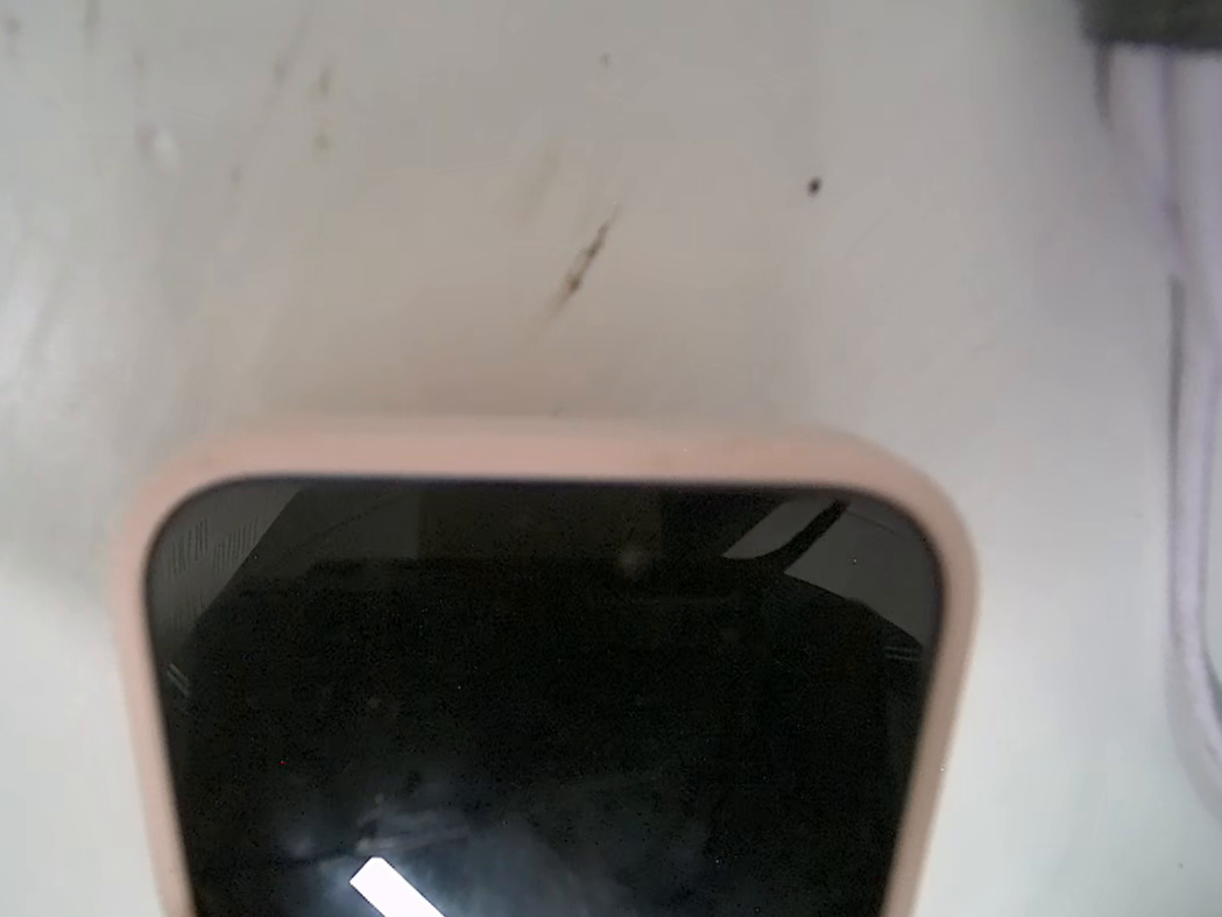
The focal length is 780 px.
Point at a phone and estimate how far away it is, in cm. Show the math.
Pixel: (412, 827)
Opposite edges: (154, 849), (923, 849)
Size in pixels = 923 - 154 = 769 px
True size ~ 7.3 cm
Depth = focal length * true size / size in pixels = 780 * 7.3 / 769 = 7.4 cm
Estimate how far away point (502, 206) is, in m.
0.08
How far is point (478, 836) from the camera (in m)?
0.07
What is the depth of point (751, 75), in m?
0.07
